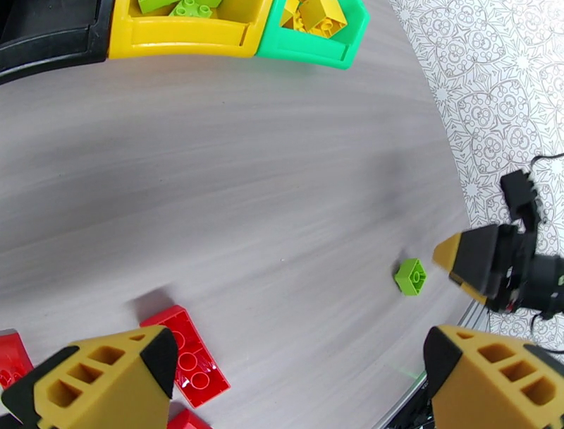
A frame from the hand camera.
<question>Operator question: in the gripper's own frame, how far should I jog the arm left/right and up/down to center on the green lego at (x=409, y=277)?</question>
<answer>Right: 13.9 cm / down: 13.5 cm</answer>
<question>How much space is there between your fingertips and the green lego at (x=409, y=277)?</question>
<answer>27.2 cm</answer>
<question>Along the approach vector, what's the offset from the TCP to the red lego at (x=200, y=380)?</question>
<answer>3.3 cm</answer>
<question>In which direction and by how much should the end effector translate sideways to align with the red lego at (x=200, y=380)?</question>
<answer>Left: 5.9 cm</answer>
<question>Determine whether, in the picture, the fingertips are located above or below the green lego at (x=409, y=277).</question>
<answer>Below</answer>
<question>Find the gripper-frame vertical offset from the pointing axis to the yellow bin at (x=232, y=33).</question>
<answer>Up: 11.4 cm</answer>
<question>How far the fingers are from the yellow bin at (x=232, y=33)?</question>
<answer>21.2 cm</answer>
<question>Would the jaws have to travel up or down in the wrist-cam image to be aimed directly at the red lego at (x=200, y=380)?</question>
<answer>Down</answer>
